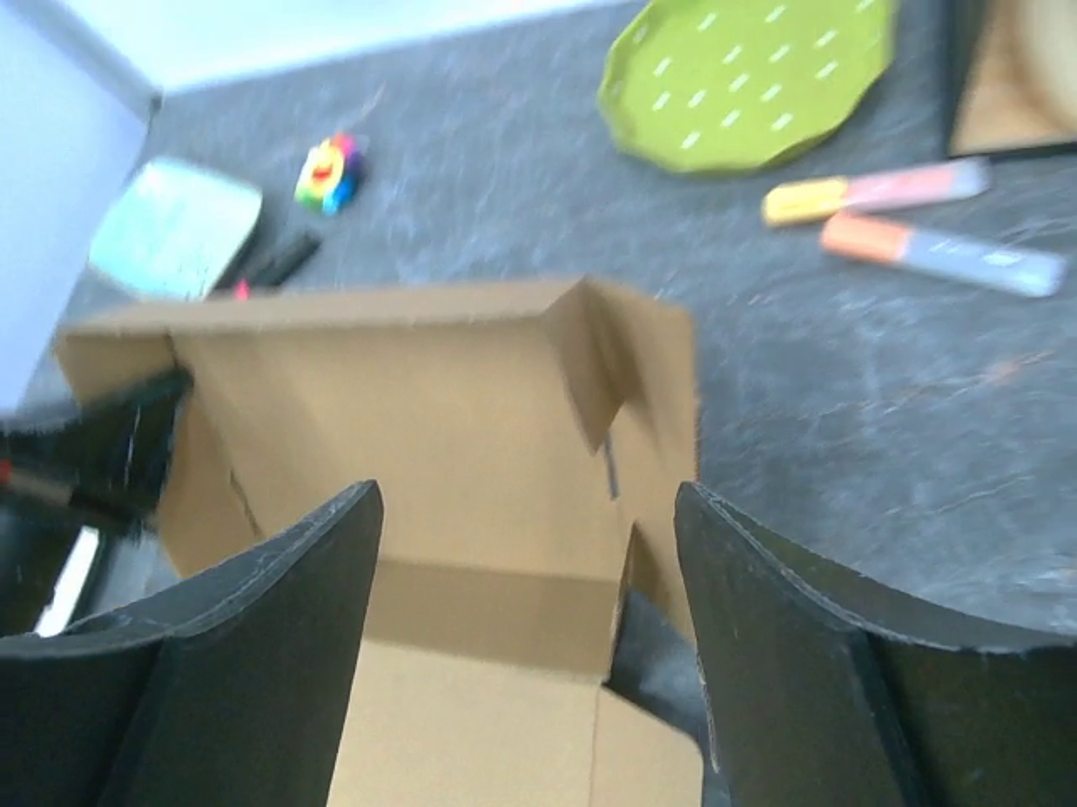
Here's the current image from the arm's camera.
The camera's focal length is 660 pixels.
[request] How broad is the marker at (1030, 273) in millimetres? Digits only.
[reply] 23
[request] Estimate the real-world distance between the marker at (1030, 273) and the paper box at (517, 416). I need it in millimetres. Digits only.
[reply] 278
